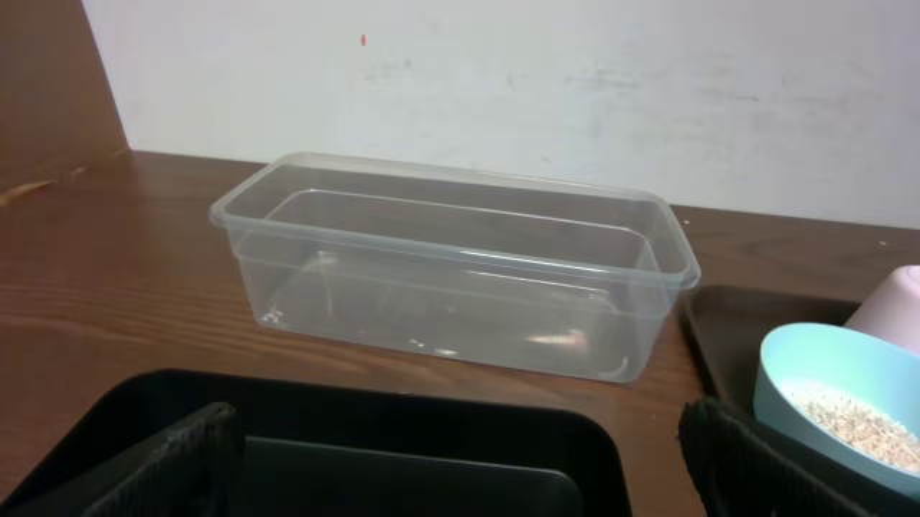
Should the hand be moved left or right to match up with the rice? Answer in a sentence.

To bring the tool in line with the rice, nudge it right.

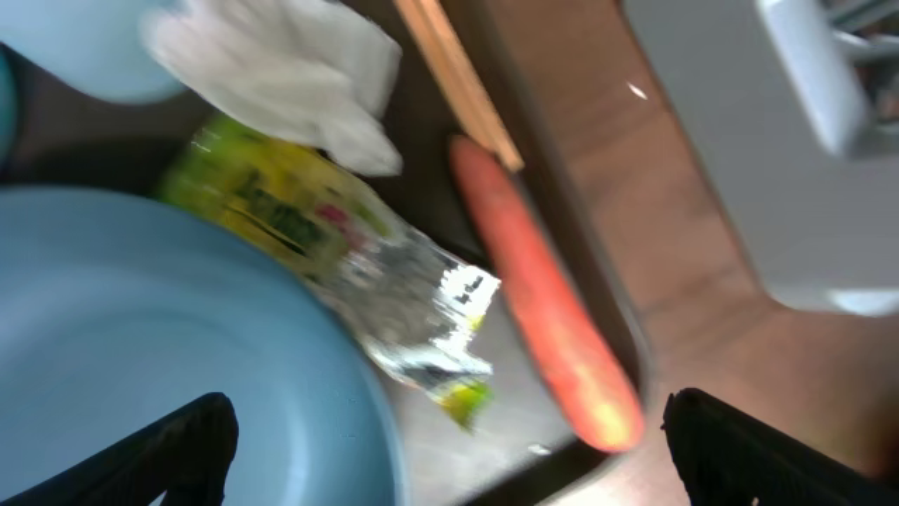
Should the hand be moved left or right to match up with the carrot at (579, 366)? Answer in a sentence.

To bring the tool in line with the carrot, nudge it right.

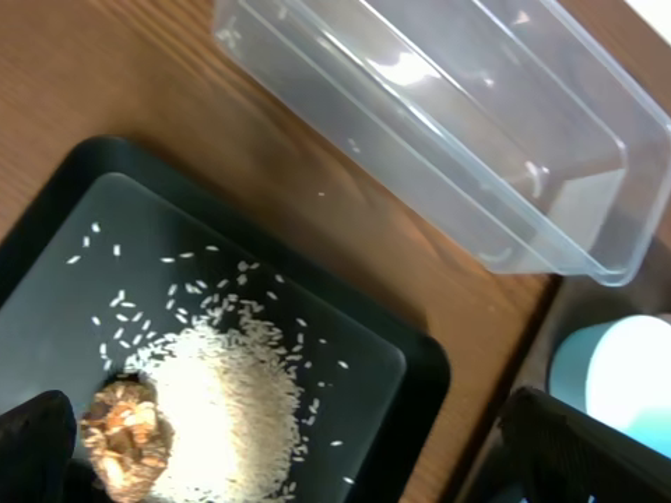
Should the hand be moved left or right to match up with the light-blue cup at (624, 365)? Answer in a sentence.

To bring the tool in line with the light-blue cup at (624, 365), nudge it right.

